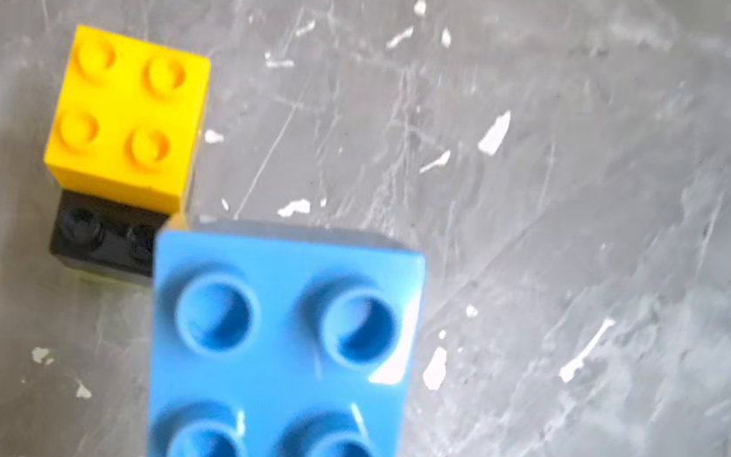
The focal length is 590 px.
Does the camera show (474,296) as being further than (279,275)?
Yes

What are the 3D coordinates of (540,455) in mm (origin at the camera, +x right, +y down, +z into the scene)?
(55, 70, 201)

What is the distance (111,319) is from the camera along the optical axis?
170 mm

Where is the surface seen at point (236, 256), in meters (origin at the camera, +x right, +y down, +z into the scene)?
(-0.015, 0.003, 0.067)

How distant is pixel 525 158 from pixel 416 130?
0.039 metres

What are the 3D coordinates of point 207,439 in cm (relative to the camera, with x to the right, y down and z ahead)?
(-1.9, 2.4, 6.8)

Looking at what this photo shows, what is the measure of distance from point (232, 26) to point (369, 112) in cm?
5.4

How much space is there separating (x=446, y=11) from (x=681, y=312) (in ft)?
0.413

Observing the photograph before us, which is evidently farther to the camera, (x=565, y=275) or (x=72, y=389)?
(x=565, y=275)

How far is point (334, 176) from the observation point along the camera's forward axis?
0.202 meters

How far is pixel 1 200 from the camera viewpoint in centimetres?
16.8

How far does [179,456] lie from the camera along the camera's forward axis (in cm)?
6.5

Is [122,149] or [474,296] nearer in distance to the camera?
[122,149]

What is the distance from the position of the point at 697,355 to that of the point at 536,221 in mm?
70

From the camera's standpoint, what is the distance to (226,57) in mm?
200

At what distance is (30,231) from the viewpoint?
0.168 metres

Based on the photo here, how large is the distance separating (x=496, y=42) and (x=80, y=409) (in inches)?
7.19

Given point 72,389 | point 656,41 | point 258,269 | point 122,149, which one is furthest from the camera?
point 656,41

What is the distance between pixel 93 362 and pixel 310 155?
0.311 feet

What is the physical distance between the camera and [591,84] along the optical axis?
0.780 ft

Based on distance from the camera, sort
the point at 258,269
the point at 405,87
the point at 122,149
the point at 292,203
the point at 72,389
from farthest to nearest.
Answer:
the point at 405,87 → the point at 292,203 → the point at 72,389 → the point at 122,149 → the point at 258,269

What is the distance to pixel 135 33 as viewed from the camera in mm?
193

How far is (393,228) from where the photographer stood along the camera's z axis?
204mm
